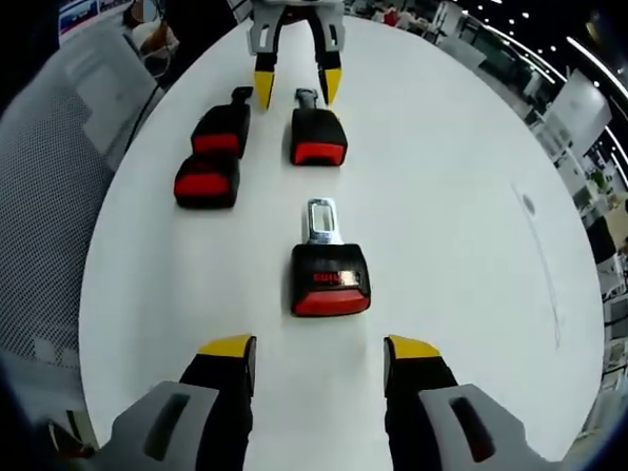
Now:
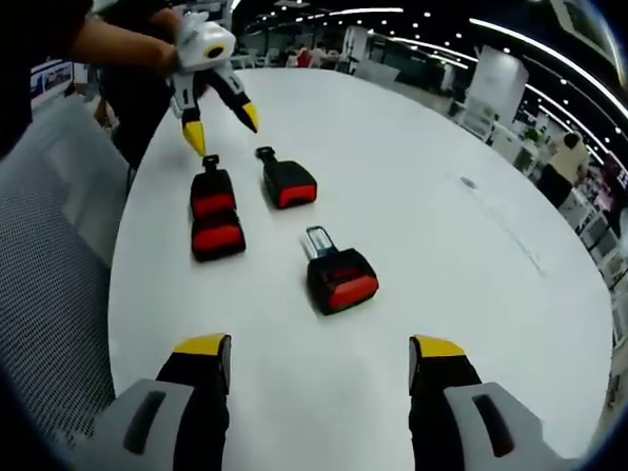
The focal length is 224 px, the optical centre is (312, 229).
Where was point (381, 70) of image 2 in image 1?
[468, 51]
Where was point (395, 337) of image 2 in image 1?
[364, 369]
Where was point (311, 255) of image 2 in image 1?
[305, 236]
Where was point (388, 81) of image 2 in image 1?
[472, 64]
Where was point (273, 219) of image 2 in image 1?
[282, 175]
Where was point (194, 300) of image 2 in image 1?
[165, 250]
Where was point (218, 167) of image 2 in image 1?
[246, 101]
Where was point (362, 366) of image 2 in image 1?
[311, 387]
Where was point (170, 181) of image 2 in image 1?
[192, 109]
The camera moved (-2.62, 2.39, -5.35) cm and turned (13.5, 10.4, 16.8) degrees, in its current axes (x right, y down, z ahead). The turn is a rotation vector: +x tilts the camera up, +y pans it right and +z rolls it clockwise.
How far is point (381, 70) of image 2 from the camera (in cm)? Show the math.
Match in image 1: (468, 51)
Lens distortion: too large to triangulate
Depth by eye ≈ 138.2 cm
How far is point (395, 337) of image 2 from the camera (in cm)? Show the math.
Match in image 1: (364, 369)
Lens distortion: too large to triangulate
Depth by eye ≈ 17.2 cm
